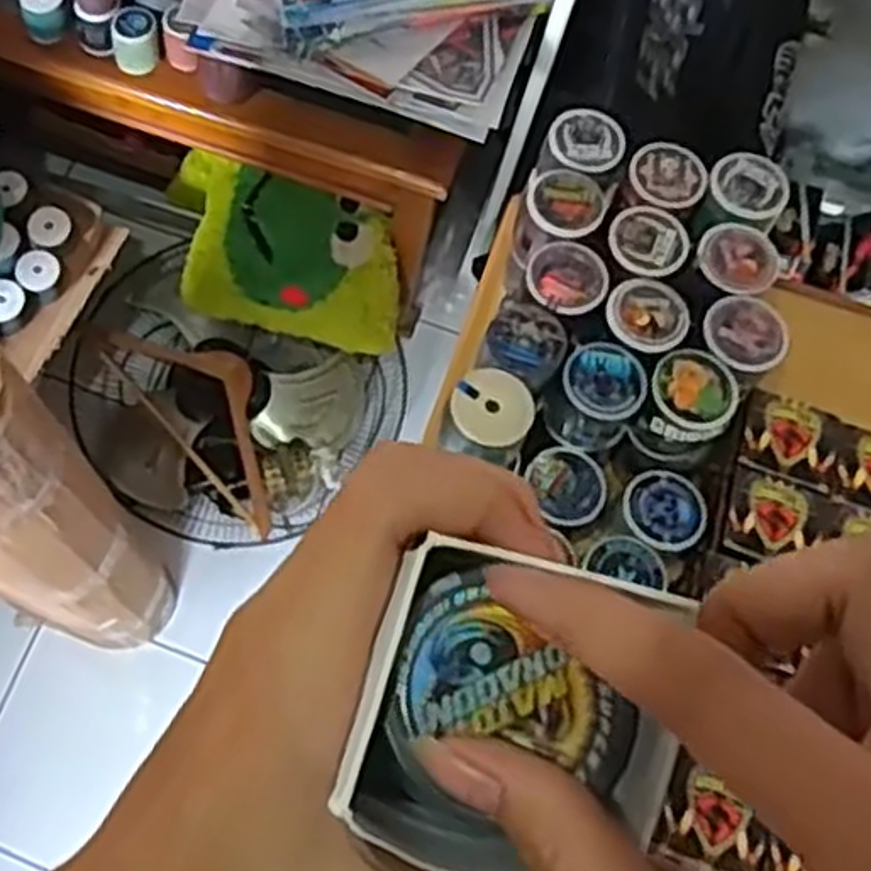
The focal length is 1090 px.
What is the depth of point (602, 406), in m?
0.719
